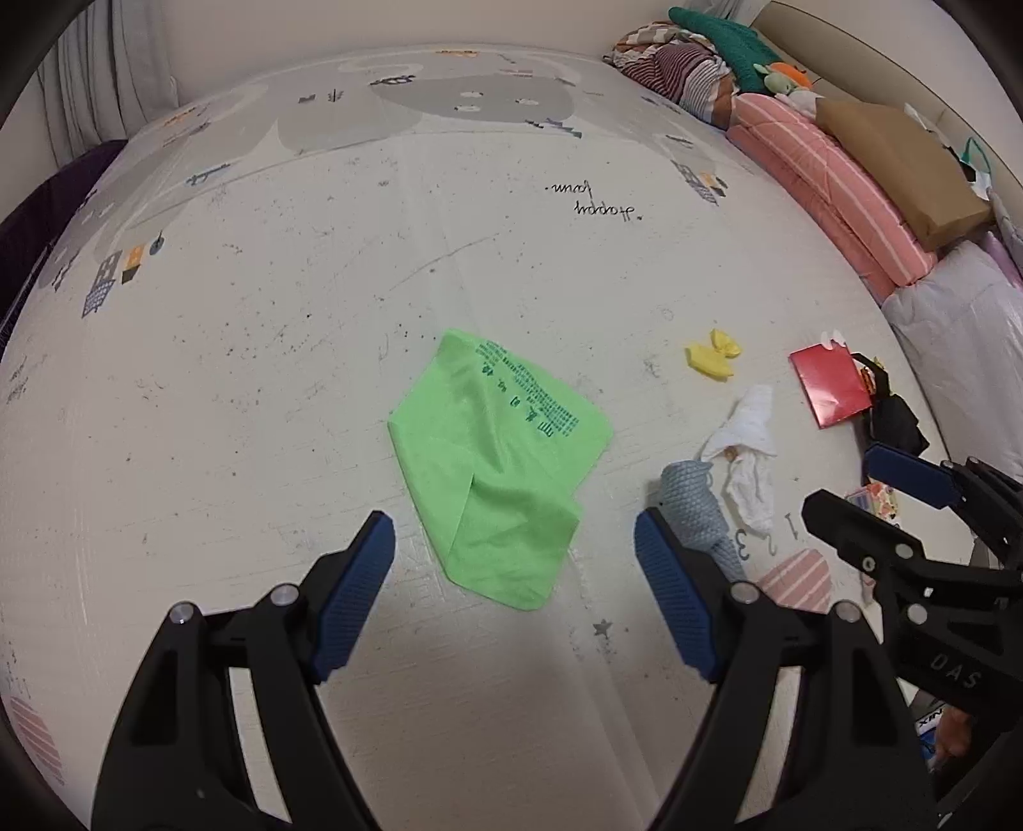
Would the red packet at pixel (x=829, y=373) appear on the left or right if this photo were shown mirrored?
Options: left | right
left
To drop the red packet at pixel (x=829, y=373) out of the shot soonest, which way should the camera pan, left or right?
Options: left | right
left
